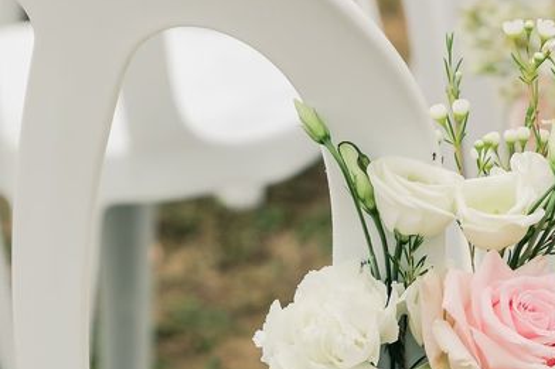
Range to the pink rose near (508, 348)?
a: 99.9 cm b: 462.1 cm c: 214.9 cm d: 993.8 cm
a
Between the white lisianthus flower near (329, 331) and the pink rose near (508, 348), what's the distance?
a: 0.9 cm b: 1.9 cm c: 3.8 cm d: 7.8 cm
d
what depth is the green stem near (356, 202) at
a: 58.1 cm b: 32.5 cm c: 103.8 cm
c
